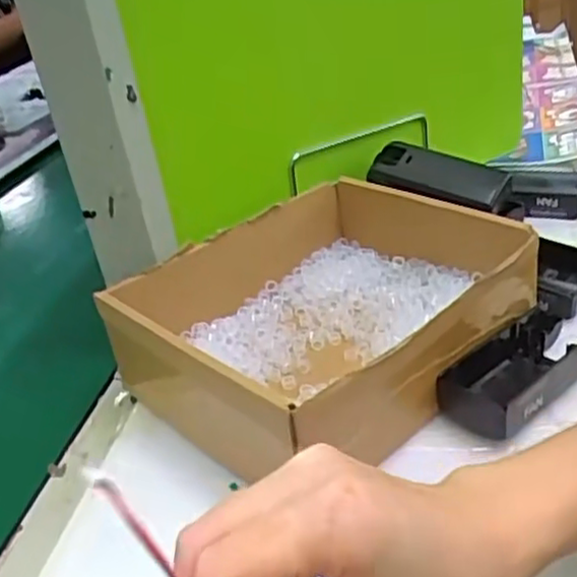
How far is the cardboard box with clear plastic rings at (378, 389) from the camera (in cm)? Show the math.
Endpoints: (157, 415), (535, 230)
True size ≈ 25.7 cm
Size in pixels = √((535 − 157)² + (415 − 230)²) = 421 px
Focal length ≈ 710 px
Depth = focal length × true size ÷ size in pixels = 710 × 25.7 ÷ 421 = 43.3 cm
